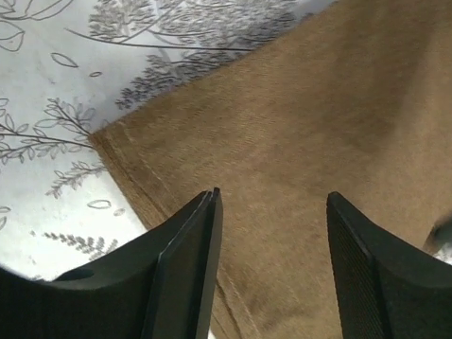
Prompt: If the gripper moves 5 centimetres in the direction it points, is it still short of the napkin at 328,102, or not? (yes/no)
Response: Yes

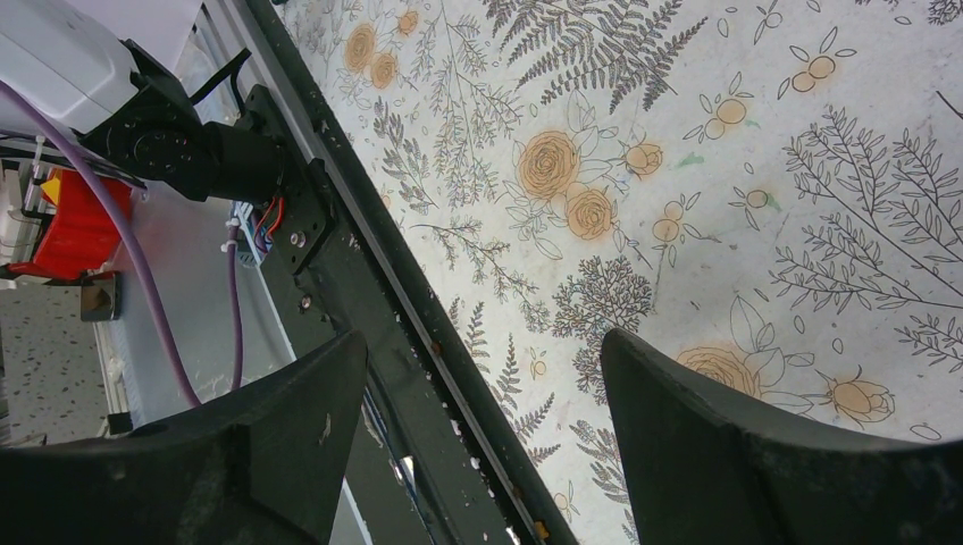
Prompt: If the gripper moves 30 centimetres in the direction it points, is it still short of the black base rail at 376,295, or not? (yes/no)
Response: No

